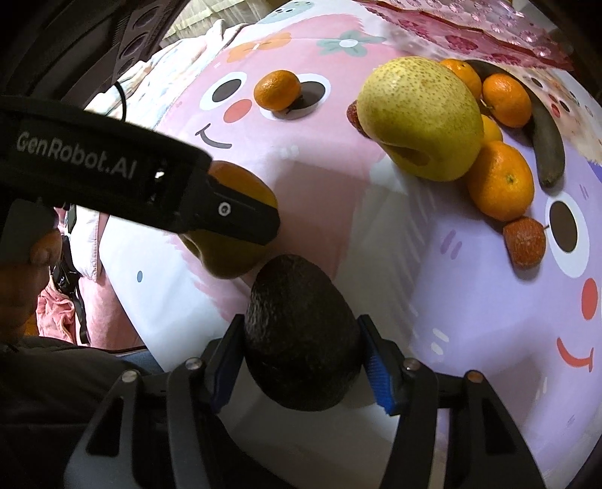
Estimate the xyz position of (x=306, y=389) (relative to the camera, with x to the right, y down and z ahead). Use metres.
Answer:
(0.002, 0.054, 0.085)

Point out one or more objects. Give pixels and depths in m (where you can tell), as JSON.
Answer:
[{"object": "pink blanket", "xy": [60, 305]}, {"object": "dark banana", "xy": [547, 143]}, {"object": "dark avocado", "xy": [301, 331], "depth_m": 0.089}, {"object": "apple", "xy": [233, 259], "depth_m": 0.116}]

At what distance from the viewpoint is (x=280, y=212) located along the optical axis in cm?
15.7

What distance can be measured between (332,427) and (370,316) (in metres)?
0.081

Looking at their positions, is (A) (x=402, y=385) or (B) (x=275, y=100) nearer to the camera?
(A) (x=402, y=385)

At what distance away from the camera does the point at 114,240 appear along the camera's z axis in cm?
24.2

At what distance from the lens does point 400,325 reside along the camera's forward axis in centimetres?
12.1

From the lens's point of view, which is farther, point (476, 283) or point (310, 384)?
point (476, 283)

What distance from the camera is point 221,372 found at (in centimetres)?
7.4

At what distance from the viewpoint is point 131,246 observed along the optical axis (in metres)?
0.220

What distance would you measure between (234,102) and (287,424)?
11.82 inches

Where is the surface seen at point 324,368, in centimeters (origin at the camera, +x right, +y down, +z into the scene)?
(0.9, 4.4, 8.5)

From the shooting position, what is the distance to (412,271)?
0.405 feet

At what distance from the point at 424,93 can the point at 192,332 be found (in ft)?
0.707

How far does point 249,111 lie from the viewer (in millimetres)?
187

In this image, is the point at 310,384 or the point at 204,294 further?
the point at 204,294

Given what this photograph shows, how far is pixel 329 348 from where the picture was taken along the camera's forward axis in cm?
8.7
